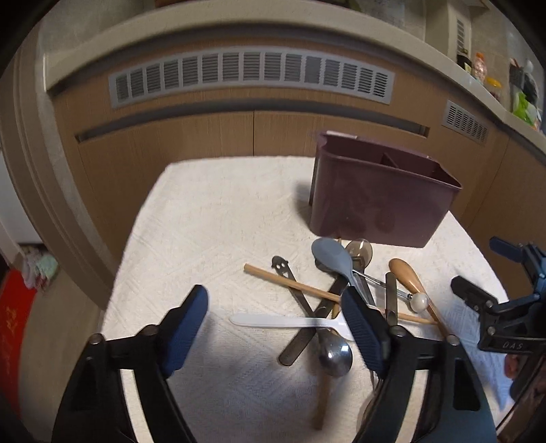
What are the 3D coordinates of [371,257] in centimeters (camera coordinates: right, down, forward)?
(11.0, 3.0, 21.6)

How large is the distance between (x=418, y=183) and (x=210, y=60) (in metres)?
0.376

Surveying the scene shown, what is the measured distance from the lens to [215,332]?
0.158 m

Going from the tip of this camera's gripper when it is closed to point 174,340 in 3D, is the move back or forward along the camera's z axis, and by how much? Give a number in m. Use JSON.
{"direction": "back", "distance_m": 0.063}

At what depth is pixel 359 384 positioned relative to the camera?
0.126 meters

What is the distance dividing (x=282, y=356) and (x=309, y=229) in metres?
0.155

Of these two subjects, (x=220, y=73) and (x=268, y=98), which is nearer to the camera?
(x=220, y=73)

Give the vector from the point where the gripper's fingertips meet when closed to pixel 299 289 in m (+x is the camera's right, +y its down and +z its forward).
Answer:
(0.024, 0.019, 0.056)

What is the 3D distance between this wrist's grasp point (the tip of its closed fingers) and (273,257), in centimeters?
9.2

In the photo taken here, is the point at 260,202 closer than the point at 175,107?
Yes

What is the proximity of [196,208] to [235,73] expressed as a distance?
255 millimetres

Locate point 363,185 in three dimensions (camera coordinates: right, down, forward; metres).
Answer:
(0.090, -0.045, 0.193)

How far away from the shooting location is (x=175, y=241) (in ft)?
0.744

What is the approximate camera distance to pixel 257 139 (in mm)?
392

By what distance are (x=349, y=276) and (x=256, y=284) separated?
0.091 meters

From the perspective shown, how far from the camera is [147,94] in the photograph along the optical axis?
28.6 cm

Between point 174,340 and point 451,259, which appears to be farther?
point 451,259

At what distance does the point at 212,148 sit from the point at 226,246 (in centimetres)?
25.8

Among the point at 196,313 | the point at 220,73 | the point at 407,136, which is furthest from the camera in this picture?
the point at 407,136

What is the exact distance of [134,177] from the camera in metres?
0.403

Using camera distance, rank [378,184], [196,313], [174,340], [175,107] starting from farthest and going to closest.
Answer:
[175,107]
[378,184]
[196,313]
[174,340]

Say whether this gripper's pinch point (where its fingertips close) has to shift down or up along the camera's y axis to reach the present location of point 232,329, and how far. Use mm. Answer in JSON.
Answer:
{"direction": "down", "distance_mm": 49}

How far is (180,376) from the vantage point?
0.125 metres

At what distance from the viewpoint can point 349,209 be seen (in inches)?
8.48

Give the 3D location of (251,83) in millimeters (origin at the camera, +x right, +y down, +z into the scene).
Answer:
(-40, -266, 311)

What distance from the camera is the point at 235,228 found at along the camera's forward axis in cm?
25.0

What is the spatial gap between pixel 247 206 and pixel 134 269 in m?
0.166
